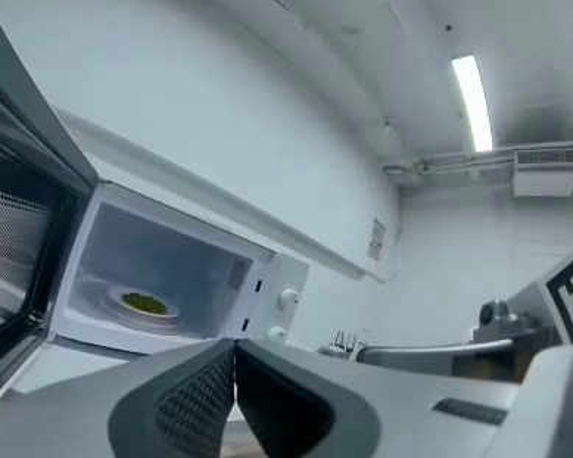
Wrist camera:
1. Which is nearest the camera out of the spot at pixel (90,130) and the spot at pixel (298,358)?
the spot at pixel (298,358)
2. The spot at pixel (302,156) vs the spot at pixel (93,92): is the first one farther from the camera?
yes
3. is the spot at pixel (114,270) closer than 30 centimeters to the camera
no
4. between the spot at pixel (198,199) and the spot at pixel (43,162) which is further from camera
the spot at pixel (198,199)
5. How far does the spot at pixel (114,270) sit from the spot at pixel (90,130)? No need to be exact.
118 centimeters
